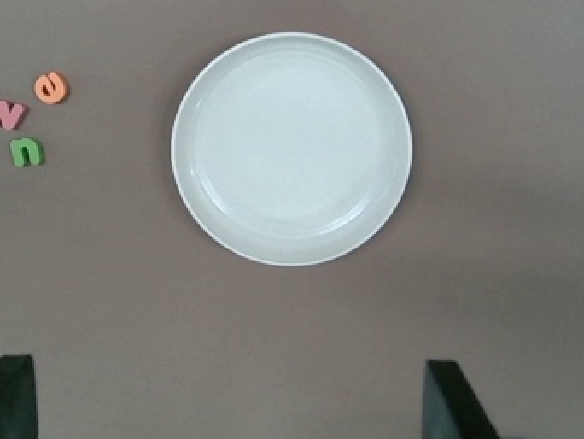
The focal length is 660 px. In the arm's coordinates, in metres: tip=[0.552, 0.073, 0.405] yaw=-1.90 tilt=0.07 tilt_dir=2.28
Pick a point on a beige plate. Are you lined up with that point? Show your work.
Beige plate: pixel (291, 151)
Where the gripper would land: (279, 120)
Error right in the image ≈ 0.010 m
Error up in the image ≈ -0.026 m
Image right, in the arm's axes = (cos(yaw), sin(yaw)) = (cos(-1.90), sin(-1.90)) = (-0.323, -0.946)
Image up, in the arm's axes = (-sin(yaw), cos(yaw)) = (0.946, -0.323)
Move = error right * image right + error up * image up = 0.010 * (-0.323, -0.946) + (-0.026) * (0.946, -0.323) = (-0.028, -0.001) m
New position = tip + move = (0.552, 0.073) + (-0.028, -0.001) = (0.524, 0.072) m
Distance to move = sqrt((-0.028)^2 + (-0.001)^2) = 0.028 m
Lined up (within 0.02 m)? 0.028 >= 0.02, so no
